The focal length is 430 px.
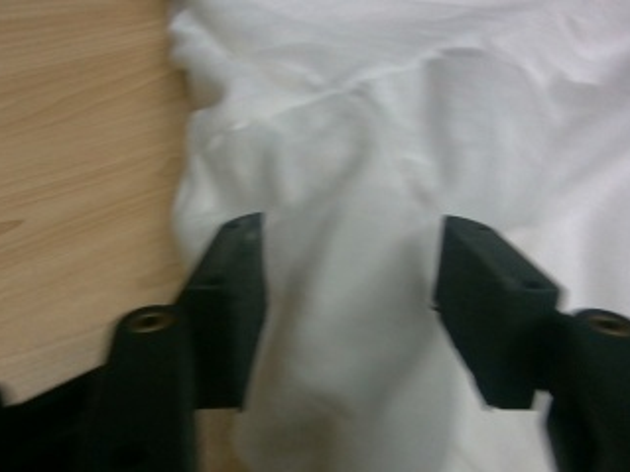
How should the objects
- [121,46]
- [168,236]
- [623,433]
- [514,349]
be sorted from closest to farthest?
[623,433] → [514,349] → [168,236] → [121,46]

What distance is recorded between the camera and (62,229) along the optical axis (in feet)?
0.634

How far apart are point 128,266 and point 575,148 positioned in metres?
0.261

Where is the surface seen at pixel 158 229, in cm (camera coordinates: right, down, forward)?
(-7.3, -0.3, 19.9)

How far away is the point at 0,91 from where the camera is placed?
0.238 m

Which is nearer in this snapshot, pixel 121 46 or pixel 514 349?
pixel 514 349

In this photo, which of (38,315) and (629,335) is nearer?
(629,335)

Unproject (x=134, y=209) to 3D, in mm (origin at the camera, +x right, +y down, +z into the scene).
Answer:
(-86, -13, 204)

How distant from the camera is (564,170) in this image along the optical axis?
24.8 cm

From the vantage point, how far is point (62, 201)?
0.662ft

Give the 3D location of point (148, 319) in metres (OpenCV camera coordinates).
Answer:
(-0.028, 0.014, 0.071)

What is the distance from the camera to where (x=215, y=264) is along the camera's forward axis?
0.082 metres

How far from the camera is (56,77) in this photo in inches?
9.80

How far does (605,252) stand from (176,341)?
236 mm

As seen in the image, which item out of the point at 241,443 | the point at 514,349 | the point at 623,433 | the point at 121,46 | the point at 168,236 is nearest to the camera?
the point at 623,433

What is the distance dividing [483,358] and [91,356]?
145 mm

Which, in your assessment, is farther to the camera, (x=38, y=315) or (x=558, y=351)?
(x=38, y=315)

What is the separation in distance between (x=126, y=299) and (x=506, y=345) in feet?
0.500

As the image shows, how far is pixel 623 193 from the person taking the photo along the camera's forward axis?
248 mm

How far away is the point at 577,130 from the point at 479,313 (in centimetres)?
24.2

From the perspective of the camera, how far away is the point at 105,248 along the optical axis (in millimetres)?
190

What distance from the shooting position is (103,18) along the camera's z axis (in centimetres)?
28.7

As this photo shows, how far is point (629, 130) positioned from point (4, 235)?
361 mm
